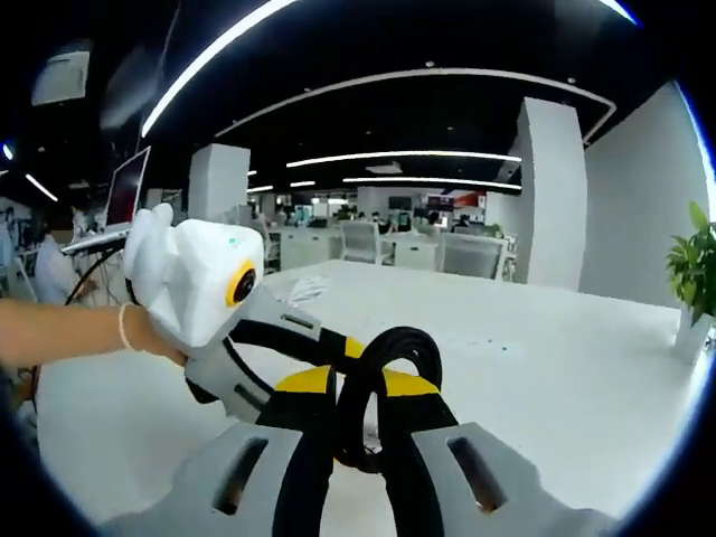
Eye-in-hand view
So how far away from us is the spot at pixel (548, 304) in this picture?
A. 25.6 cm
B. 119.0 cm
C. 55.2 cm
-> C
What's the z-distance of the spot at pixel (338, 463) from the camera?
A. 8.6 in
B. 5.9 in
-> B
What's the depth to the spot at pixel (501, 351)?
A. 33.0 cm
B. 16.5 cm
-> A
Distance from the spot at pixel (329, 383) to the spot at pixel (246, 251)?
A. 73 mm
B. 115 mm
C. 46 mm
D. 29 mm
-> A
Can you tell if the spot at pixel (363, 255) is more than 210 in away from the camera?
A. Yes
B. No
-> B
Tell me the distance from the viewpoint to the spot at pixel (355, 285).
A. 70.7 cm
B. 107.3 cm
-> A
